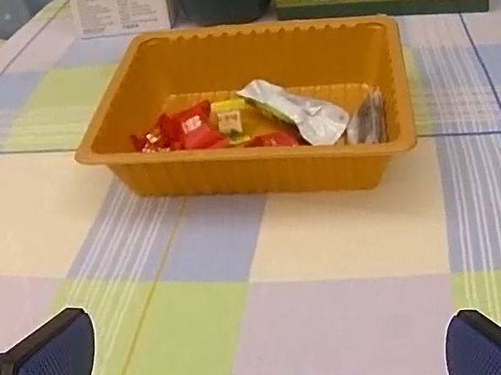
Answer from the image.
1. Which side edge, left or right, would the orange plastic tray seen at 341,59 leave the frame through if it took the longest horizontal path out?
left
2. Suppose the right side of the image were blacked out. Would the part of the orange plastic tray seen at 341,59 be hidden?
yes
